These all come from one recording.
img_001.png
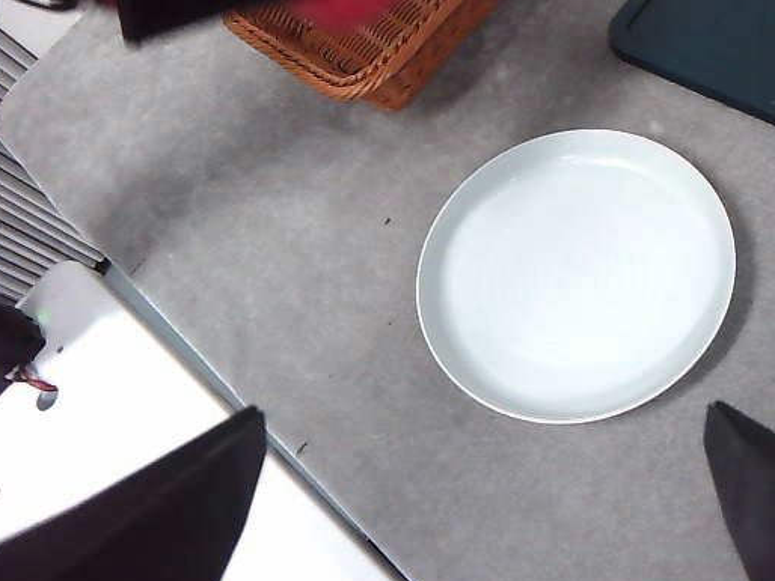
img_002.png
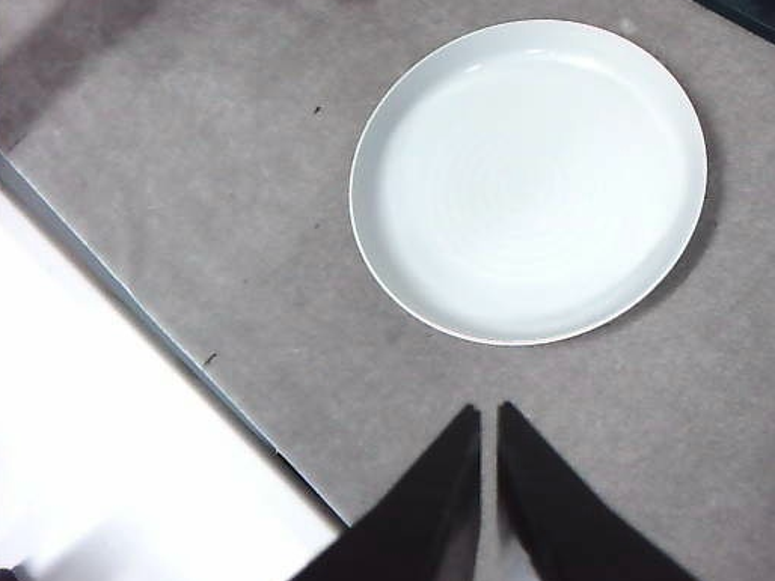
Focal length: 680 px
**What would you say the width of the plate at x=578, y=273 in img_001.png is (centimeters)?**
18.5 cm

